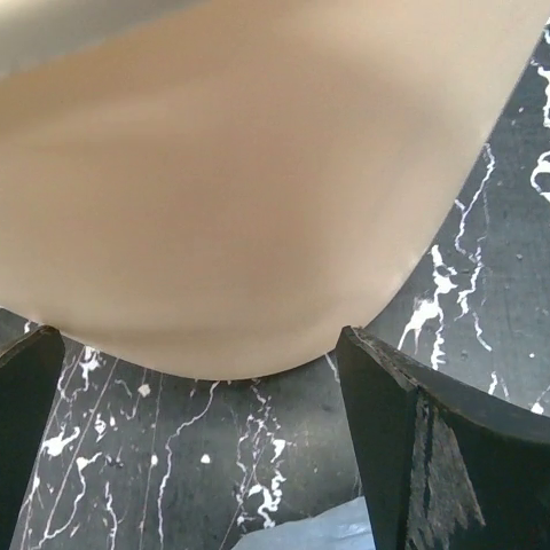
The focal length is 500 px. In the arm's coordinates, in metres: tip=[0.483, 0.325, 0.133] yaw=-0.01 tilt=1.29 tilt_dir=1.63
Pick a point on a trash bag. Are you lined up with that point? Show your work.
Trash bag: pixel (330, 524)
Going straight down, the gripper lands at: (258, 401)
Gap right in the image ~ 0.032 m
Gap up in the image ~ -0.056 m
Image right, in the arm's axes = (cos(yaw), sin(yaw)) = (cos(-0.01), sin(-0.01)) = (1.000, -0.010)
Image up, in the arm's axes = (-sin(yaw), cos(yaw)) = (0.010, 1.000)
Move = gap right * image right + gap up * image up = 0.032 * (1.000, -0.010) + (-0.056) * (0.010, 1.000) = (0.031, -0.056) m
New position = tip + move = (0.483, 0.325) + (0.031, -0.056) = (0.514, 0.269) m
Length of the move = sqrt(0.031**2 + (-0.056)**2) = 0.064 m
Lined up (within 0.02 m)? 0.064 >= 0.02, so no
